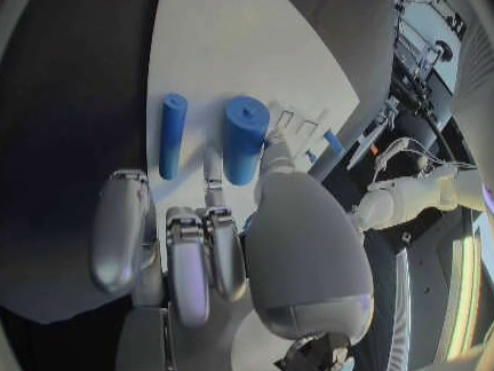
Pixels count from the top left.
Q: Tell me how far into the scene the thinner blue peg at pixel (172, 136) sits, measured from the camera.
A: 3.2 in
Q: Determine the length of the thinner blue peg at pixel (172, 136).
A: 1.9 in
